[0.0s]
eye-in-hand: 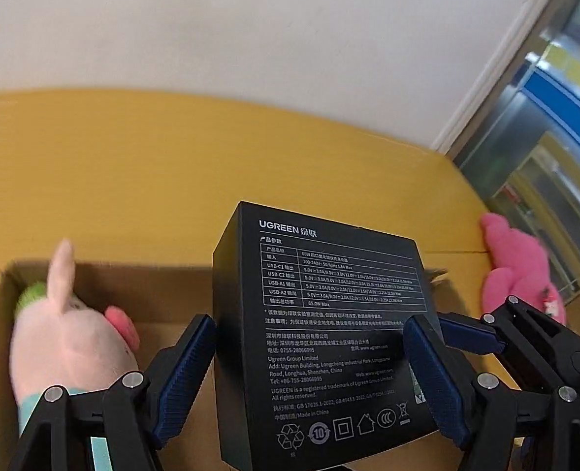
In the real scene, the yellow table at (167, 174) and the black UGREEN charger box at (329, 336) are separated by 0.36m, point to point.
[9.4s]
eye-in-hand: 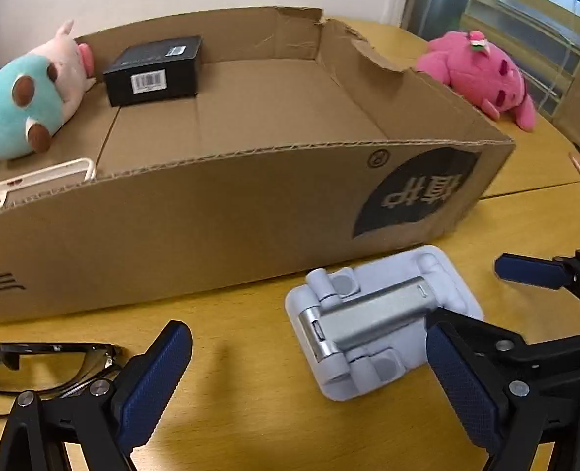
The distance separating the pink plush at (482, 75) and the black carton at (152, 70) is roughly 0.44m.
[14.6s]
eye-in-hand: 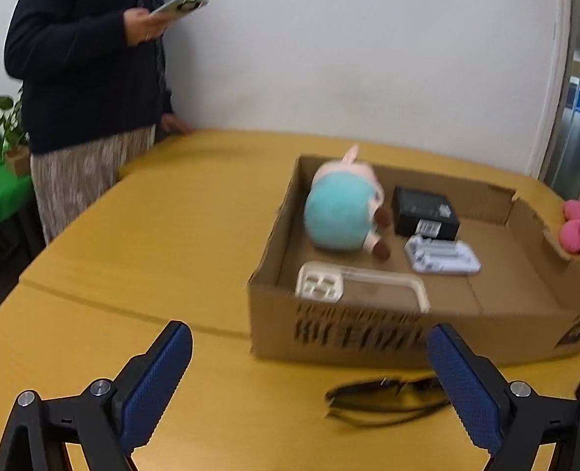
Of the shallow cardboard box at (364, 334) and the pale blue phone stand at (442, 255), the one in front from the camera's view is the shallow cardboard box.
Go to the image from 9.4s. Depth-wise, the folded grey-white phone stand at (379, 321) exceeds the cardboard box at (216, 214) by 0.02m.
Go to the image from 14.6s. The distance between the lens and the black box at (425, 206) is 0.45m.
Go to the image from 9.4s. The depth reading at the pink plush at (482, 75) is 0.34m.
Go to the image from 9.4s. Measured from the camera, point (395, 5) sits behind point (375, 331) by 0.62m.
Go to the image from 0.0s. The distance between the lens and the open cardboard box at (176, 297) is 0.23m.
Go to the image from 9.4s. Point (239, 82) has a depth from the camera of 0.32m.
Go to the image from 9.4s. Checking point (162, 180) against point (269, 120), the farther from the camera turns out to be point (269, 120).
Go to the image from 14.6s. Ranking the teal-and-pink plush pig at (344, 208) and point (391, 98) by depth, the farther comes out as point (391, 98).
